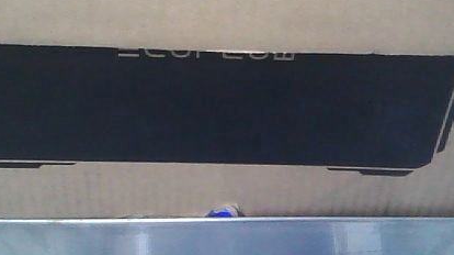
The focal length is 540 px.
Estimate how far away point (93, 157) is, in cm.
28.4
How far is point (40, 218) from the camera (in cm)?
30.6
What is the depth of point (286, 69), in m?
0.26
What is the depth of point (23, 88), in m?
0.26
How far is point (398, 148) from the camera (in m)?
0.28
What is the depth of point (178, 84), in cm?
26.2
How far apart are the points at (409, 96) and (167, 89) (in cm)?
12.1
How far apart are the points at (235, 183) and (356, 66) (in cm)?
9.2
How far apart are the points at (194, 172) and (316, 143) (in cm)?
6.7
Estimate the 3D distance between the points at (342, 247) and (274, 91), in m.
0.11
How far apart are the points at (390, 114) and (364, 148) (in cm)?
2.3
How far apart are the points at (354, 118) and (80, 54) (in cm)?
13.9
